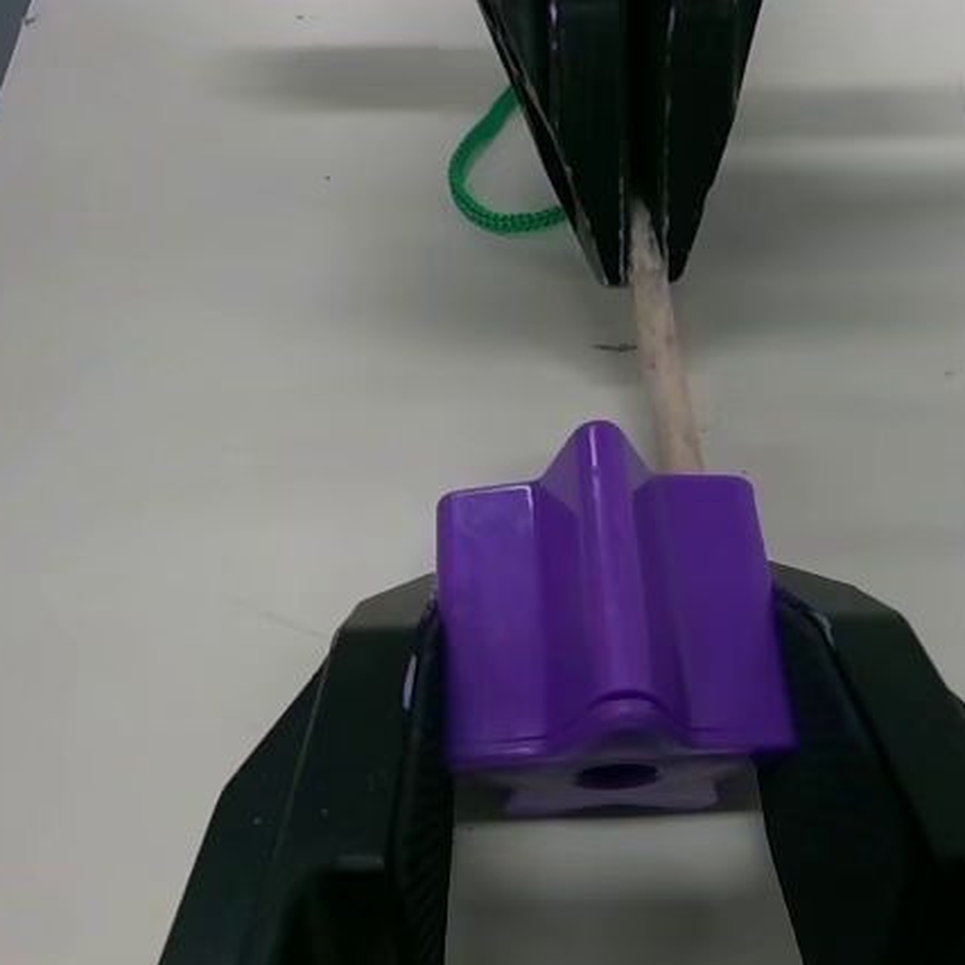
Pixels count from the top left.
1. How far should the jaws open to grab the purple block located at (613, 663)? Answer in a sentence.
The breadth of the purple block located at (613, 663) is about 2.9 centimetres.
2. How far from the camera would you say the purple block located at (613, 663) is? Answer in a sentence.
The scene depth at the purple block located at (613, 663) is 6.8 centimetres.
